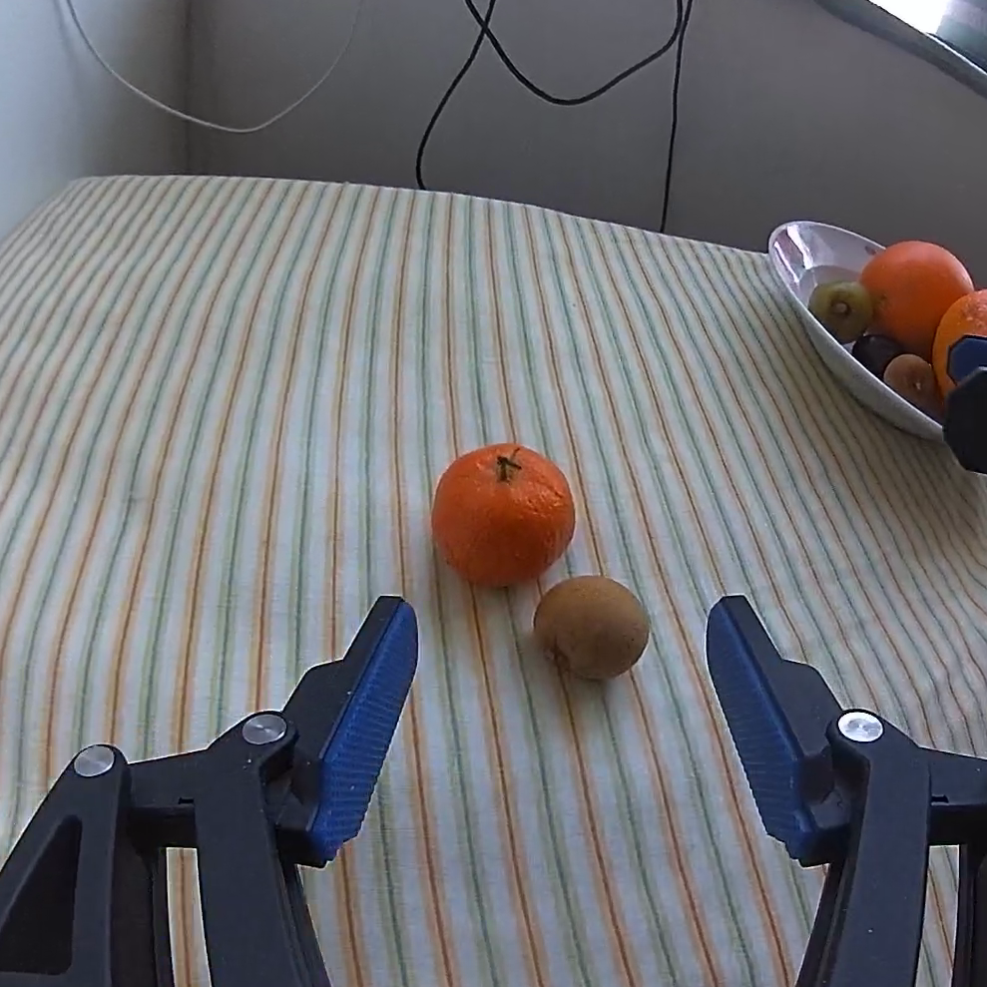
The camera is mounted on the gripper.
Q1. Should the operator aim the camera further left or right to frame the striped cloth at pixel (145, 482) in the middle?
A1. Left

Q2. I want a half-size crop that includes the part of the striped cloth at pixel (145, 482). Which half do I discard, left or right?
A2. Right

